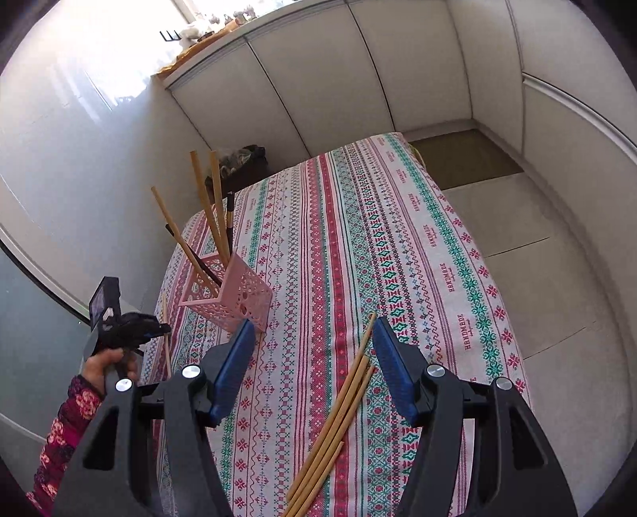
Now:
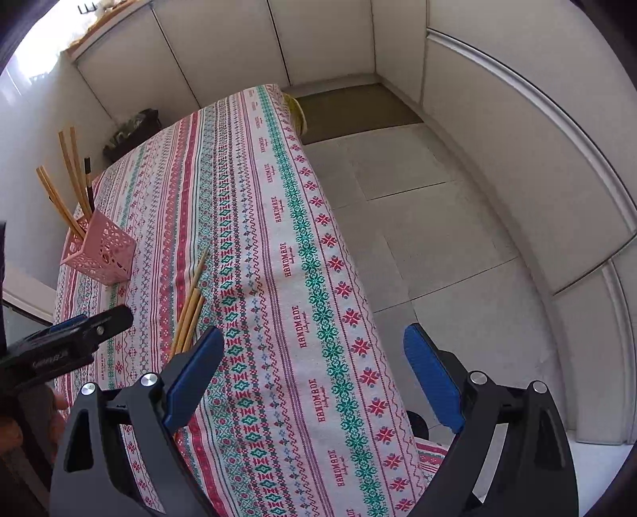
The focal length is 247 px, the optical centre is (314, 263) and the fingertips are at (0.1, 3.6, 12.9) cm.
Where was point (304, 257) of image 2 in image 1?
[481, 329]
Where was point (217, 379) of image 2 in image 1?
[383, 449]
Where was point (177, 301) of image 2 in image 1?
[337, 366]
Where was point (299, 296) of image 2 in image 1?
[477, 369]
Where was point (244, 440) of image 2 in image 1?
[398, 504]
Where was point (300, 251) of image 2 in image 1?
[477, 323]
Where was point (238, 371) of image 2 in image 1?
[409, 441]
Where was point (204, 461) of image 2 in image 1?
out of view
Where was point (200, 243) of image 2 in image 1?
[364, 305]
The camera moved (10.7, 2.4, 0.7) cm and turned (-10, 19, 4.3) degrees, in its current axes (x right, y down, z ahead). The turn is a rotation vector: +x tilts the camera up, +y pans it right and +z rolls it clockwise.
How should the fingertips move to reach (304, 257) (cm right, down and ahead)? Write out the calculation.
Same point in image 1: (481, 329)
Lens distortion: too large to triangulate
Depth by eye ≈ 24.9 cm
Right of the camera = (x − centre x) × depth / focal length = (304 − 314) × 24.9 / 247 = -1.0 cm
Down from the camera = (y − centre y) × depth / focal length = (257 − 263) × 24.9 / 247 = -0.6 cm
Offset = (right, down, depth) − fingertips = (-1.0, -0.6, 24.9) − (0.1, 3.6, 12.9) = (-1.1, -4.2, 12.0) cm
If I closed now, would that point be between the fingertips? no
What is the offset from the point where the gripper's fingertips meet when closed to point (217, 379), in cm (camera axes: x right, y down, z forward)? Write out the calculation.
Same point in image 1: (383, 449)
Lens distortion: too large to triangulate
Depth by eye ≈ 21.2 cm
Right of the camera ≈ -9.6 cm
Down from the camera ≈ 11.6 cm
Offset = (right, down, depth) − fingertips = (-9.6, 11.6, 21.2) − (0.1, 3.6, 12.9) = (-9.7, 8.0, 8.3) cm
If I closed now, would that point be between the fingertips? no
